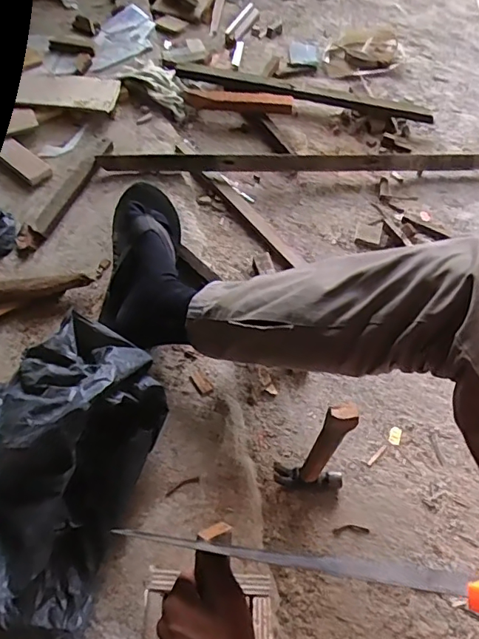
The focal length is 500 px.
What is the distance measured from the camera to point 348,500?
67.4 centimetres

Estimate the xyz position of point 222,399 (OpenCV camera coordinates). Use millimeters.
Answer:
(-24, 117, 732)

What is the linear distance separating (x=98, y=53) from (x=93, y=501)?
1.036 m

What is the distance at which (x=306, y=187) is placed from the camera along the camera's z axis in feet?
3.290

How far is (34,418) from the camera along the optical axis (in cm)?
54.8

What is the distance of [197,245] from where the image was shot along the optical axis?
0.889m

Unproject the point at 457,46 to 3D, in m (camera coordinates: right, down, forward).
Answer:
(0.581, -0.724, 1.325)

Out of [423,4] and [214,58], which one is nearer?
[214,58]

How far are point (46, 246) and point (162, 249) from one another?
0.248 meters

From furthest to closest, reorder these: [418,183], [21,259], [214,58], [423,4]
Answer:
1. [423,4]
2. [214,58]
3. [418,183]
4. [21,259]

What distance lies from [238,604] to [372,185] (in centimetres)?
84.3

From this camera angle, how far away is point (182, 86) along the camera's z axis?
3.654ft

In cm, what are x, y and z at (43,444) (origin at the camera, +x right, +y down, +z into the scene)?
(-20.5, 13.1, 52.1)

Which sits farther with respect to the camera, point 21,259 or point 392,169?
point 392,169

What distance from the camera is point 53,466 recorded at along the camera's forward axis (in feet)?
1.727

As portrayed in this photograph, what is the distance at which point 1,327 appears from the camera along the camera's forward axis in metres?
0.783

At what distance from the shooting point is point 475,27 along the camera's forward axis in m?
1.360

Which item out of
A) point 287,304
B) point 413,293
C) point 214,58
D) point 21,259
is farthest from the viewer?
point 214,58

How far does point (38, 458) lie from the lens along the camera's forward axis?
523 mm

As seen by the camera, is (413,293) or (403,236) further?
(403,236)

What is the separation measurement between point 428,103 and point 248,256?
0.631m

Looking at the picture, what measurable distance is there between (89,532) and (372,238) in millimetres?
675

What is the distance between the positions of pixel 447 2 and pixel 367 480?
1.403m
